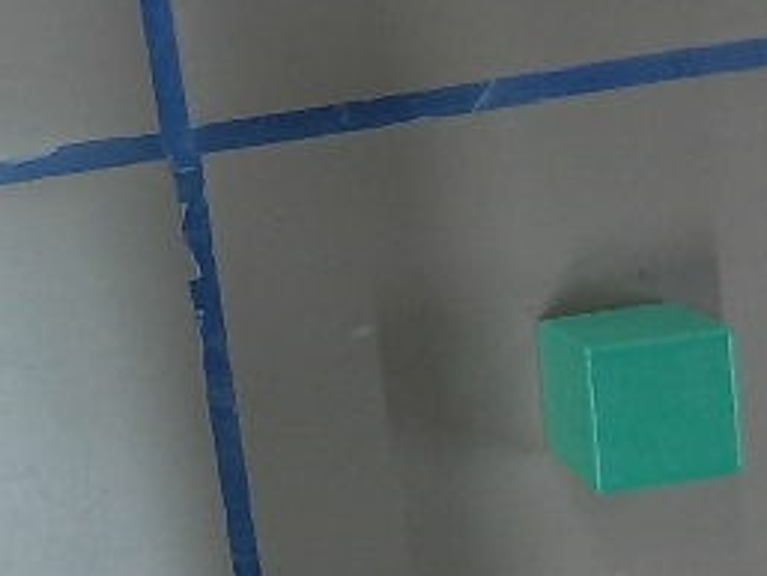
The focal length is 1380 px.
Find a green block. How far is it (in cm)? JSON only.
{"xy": [640, 380], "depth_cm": 44.2}
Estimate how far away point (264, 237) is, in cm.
47.5
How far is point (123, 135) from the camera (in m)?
0.465
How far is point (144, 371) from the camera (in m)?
0.481
